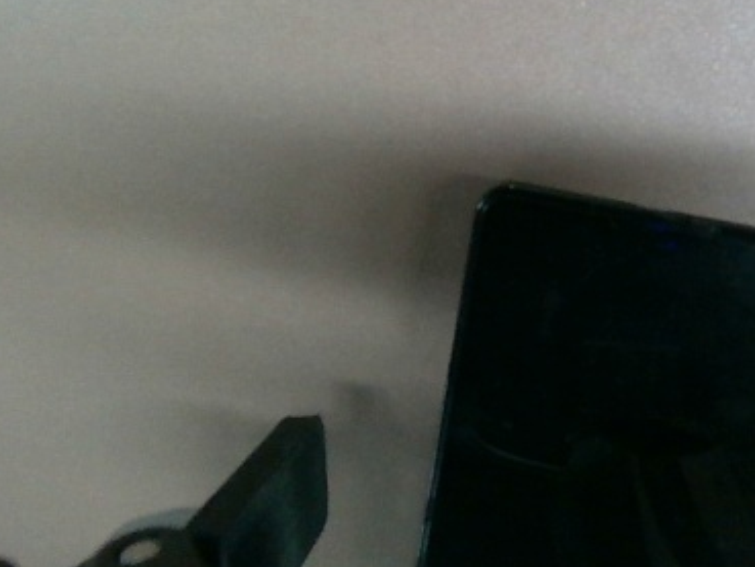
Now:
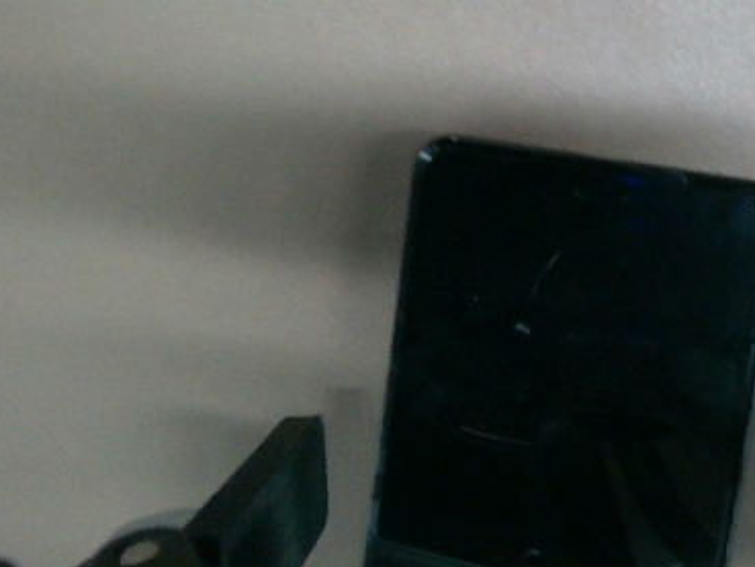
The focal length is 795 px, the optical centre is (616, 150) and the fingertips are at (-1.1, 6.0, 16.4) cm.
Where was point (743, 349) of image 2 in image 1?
out of view
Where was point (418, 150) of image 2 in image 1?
[479, 198]
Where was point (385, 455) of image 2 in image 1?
[438, 479]
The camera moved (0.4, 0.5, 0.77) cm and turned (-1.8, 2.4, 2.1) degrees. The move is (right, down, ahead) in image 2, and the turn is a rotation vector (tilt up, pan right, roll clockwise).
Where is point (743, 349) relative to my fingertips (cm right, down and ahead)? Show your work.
Same point in image 1: out of view, so can't triangulate
Depth ≈ 15.0 cm
Right of the camera = (x - centre x) * depth / focal length = (743 - 616) * 15.0 / 795 = 2.4 cm
Down from the camera = (y - centre y) * depth / focal length = (349 - 150) * 15.0 / 795 = 3.8 cm
From the fingertips = (right, down, depth) - fingertips = (2.4, 3.8, 15.0) - (-1.1, 6.0, 16.4) = (3.5, -2.2, -1.4) cm
Is that point where the fingertips would close? no
